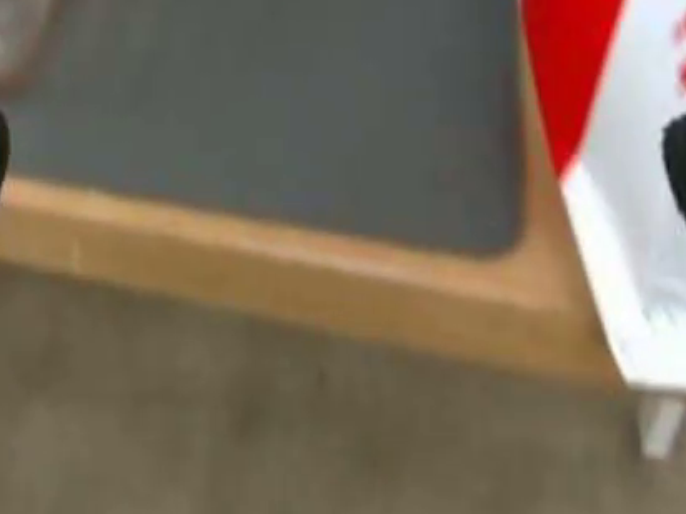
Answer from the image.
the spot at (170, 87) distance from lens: 30.9 cm
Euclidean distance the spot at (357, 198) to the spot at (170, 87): 8.4 cm
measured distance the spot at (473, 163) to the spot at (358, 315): 6.2 cm
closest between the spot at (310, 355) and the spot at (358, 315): the spot at (358, 315)
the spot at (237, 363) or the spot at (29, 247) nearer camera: the spot at (29, 247)
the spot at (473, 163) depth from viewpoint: 29.6 cm
